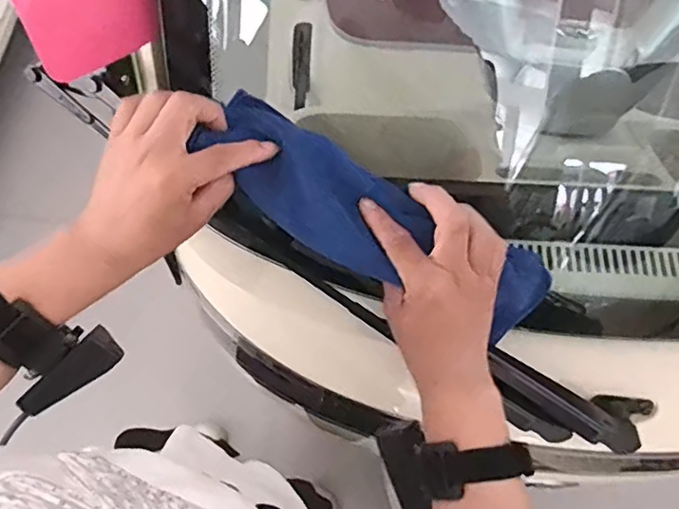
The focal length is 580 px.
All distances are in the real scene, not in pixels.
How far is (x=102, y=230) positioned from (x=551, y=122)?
592mm

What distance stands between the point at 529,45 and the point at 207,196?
1.453ft

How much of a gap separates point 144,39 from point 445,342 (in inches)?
12.05

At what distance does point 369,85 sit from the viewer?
54.23 inches

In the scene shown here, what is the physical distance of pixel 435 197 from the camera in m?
0.401

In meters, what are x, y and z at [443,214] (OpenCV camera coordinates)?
(0.070, -0.027, 0.394)

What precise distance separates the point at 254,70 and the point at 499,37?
0.872 meters

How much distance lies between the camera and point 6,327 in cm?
35.8

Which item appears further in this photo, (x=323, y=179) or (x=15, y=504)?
(x=323, y=179)

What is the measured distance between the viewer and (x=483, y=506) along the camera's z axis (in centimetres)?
37.4

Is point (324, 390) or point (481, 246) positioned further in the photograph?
point (324, 390)

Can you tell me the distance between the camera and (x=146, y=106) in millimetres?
382

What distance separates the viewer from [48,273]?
375 mm

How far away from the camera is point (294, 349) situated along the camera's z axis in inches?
25.09

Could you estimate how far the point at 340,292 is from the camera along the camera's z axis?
53.8 cm

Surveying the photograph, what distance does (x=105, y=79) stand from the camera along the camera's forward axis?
441 mm

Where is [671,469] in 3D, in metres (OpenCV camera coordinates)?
(0.347, 0.224, 0.614)

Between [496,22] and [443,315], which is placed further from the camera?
[496,22]

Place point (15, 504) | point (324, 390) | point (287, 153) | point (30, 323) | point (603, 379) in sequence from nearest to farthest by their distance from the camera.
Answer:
point (15, 504), point (30, 323), point (287, 153), point (603, 379), point (324, 390)

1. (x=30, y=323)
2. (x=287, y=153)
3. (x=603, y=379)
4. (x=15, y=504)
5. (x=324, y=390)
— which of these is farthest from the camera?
(x=324, y=390)

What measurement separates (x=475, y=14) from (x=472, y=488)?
1.586ft

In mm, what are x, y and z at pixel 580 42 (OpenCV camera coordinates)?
(276, -243, 671)

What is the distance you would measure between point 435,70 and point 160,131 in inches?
41.94
